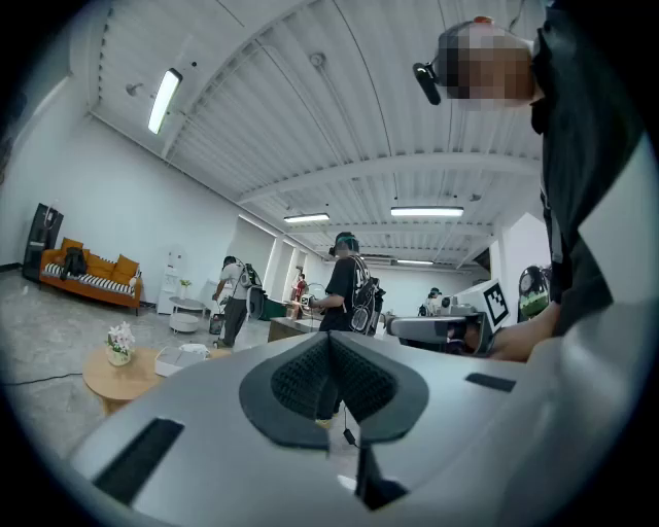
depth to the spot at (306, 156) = 204 cm
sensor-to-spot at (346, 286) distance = 105 cm
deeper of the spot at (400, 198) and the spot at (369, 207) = The spot at (369, 207)
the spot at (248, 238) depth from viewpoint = 402 cm
